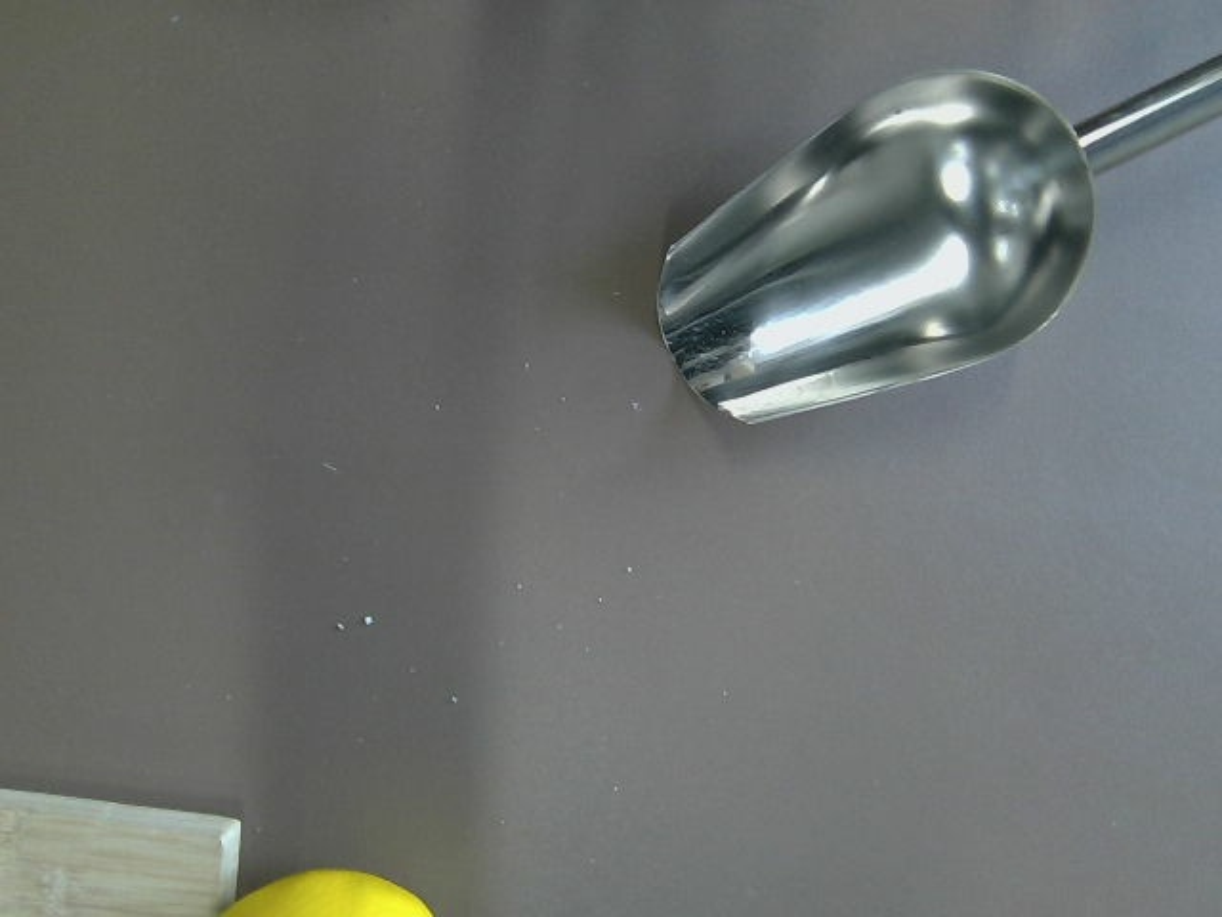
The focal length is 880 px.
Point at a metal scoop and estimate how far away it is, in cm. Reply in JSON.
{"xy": [879, 241], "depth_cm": 30.9}
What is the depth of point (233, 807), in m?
0.346
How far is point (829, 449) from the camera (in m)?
0.339
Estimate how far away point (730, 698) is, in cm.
34.5
